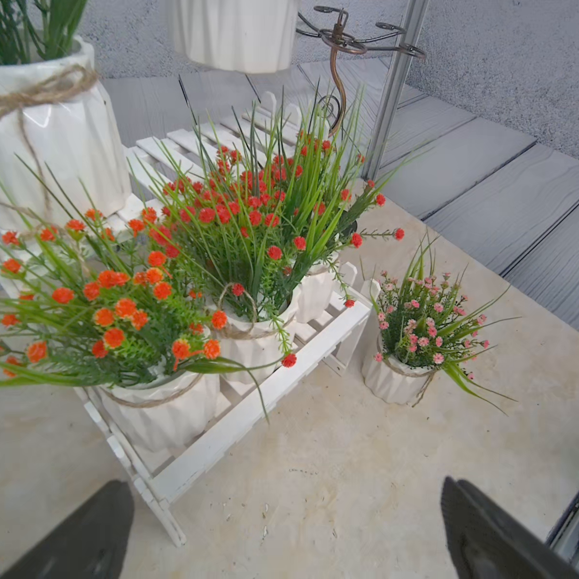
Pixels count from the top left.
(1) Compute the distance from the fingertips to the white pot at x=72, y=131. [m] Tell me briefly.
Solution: That's about 0.194 m.
